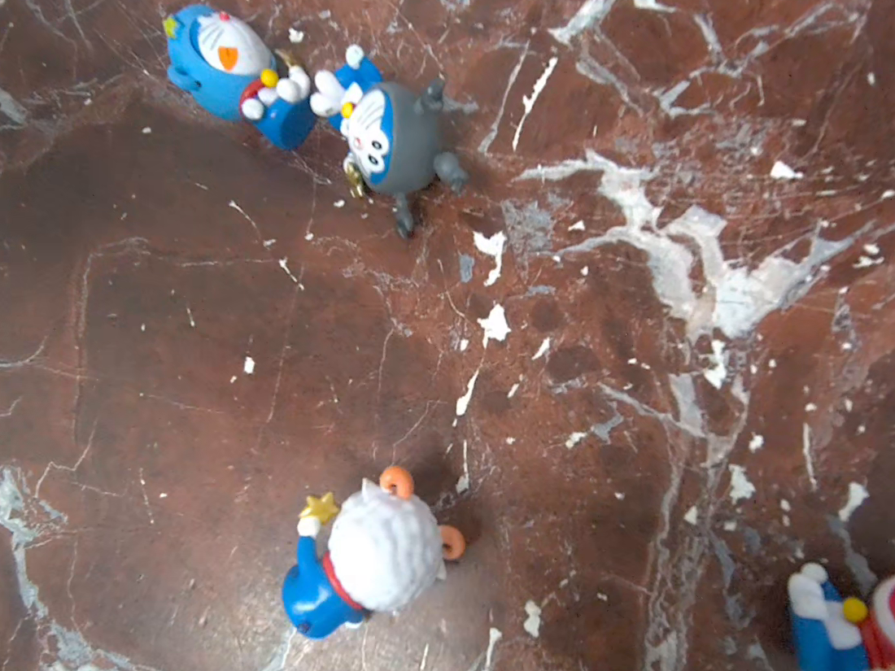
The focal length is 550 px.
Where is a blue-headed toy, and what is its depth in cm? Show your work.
Position in the image: (247, 83)
Edges: (209, 111), (263, 42)
Span in the image = √((263 - 209)² + (111 - 42)²) = 88 px
Physical span ≈ 2.7 cm
Distance = focal length · physical span / span in the image = 550 · 2.7 / 88 = 16.9 cm
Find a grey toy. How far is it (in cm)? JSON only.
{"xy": [388, 119], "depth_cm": 15.6}
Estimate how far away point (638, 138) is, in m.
0.17
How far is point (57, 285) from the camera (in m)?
0.20
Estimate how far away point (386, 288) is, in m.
0.18
